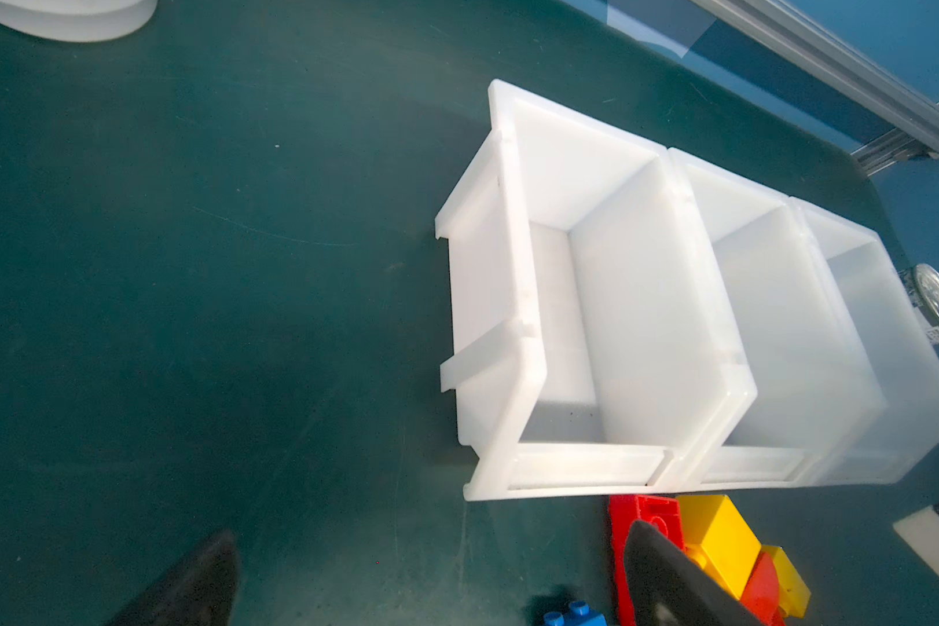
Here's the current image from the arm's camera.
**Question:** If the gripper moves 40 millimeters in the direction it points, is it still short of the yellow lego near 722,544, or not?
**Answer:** yes

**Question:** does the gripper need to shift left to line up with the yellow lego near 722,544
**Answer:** no

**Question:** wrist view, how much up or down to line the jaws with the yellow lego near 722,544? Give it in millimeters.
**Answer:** down by 113

